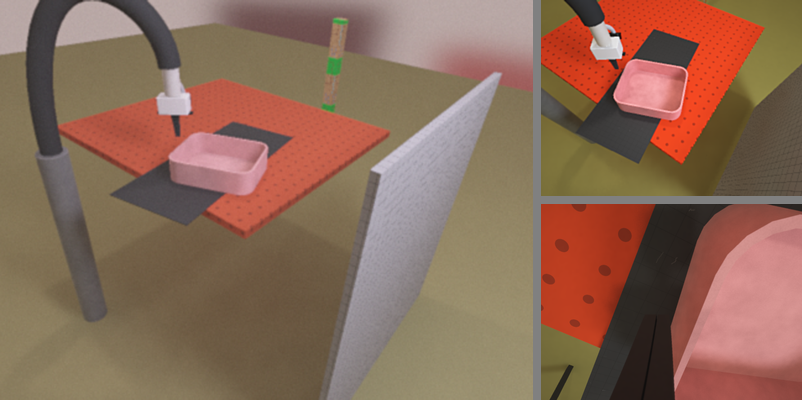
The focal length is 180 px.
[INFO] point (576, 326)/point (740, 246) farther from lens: point (576, 326)
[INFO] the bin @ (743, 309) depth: 7.3 inches
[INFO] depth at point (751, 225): 3.4 inches
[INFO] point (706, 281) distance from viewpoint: 4.2 inches
